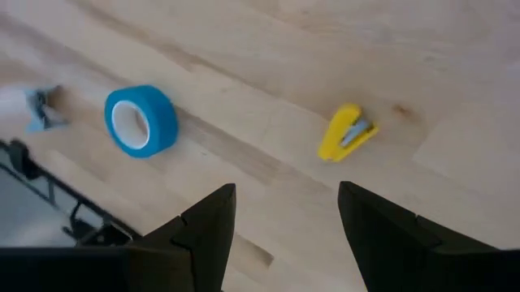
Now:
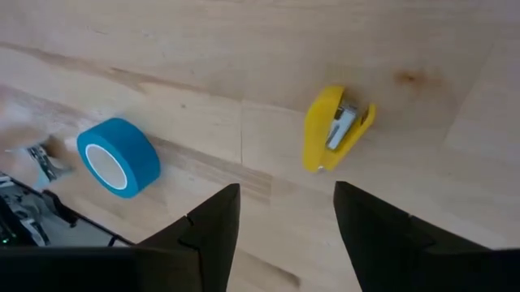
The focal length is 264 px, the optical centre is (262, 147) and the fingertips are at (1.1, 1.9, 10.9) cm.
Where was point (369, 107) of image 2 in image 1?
[373, 123]
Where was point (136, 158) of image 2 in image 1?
[164, 123]
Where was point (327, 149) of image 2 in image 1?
[339, 145]
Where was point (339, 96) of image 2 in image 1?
[358, 110]
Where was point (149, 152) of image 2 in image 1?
[172, 122]
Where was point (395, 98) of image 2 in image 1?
[389, 121]
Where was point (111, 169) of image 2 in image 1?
[134, 128]
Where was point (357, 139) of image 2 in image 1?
[361, 142]
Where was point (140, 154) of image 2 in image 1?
[168, 121]
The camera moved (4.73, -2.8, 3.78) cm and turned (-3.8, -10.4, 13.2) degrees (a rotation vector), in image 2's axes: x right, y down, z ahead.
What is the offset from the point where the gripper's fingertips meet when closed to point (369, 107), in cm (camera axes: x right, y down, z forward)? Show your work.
Same point in image 1: (373, 123)
Lens distortion: small
Corrected for the turn = (373, 123) rotated by (3.8, 10.4, -13.2) degrees = (424, 69)
Shift in x = 424 - 369 = 55 px
Pixels from centre = 424 - 262 = 162 px
Depth = (focal length * move right - pixels from centre * move ahead) / shift = (264 * 4.73 - 162 * 3.78) / 55 = (1248.72 - 612.36) / 55 = 636.36 / 55 = 11.6 cm
Right of the camera = (x - centre x) * depth / focal length = (369 - 262) * 11.6 / 264 = 4.7 cm
Down from the camera = (y - centre y) * depth / focal length = (107 - 147) * 11.6 / 264 = -1.8 cm
From the fingertips = (right, down, depth) - fingertips = (4.7, -1.8, 11.6) - (1.1, 1.9, 10.9) = (3.6, -3.7, 0.7) cm
Between the fingers? no
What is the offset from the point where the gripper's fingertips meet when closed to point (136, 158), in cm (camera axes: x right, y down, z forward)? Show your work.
Same point in image 1: (164, 123)
Lens distortion: small
Corrected for the turn = (164, 123) rotated by (3.8, 10.4, -13.2) degrees = (210, 124)
Shift in x = 210 - 136 = 74 px
Pixels from centre = 210 - 262 = -52 px
Depth = (focal length * move right - pixels from centre * move ahead) / shift = (264 * 4.73 - (-52) * 3.78) / 74 = (1248.72 - (-196.56)) / 74 = 1445.28 / 74 = 19.5 cm
Right of the camera = (x - centre x) * depth / focal length = (136 - 262) * 19.5 / 264 = -9.3 cm
Down from the camera = (y - centre y) * depth / focal length = (158 - 147) * 19.5 / 264 = 0.8 cm
From the fingertips = (right, down, depth) - fingertips = (-9.3, 0.8, 19.5) - (1.1, 1.9, 10.9) = (-10.4, -1.1, 8.6) cm
Between the fingers? no
